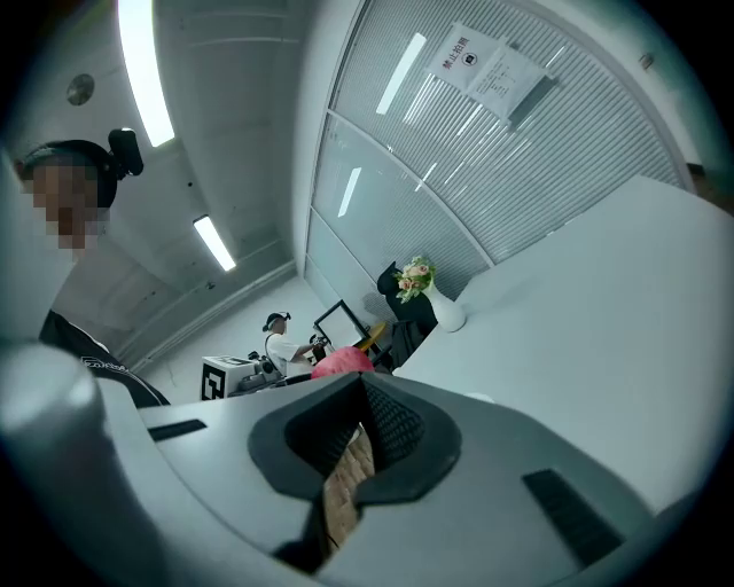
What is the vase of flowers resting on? The vase of flowers is resting on a white surface.
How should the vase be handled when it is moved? It should be gripped gently around its body and kept upright so that the flowers do not fall out.
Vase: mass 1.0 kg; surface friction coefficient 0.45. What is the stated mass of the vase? 1.0 kg
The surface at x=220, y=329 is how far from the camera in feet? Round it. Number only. 10
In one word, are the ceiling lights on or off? On
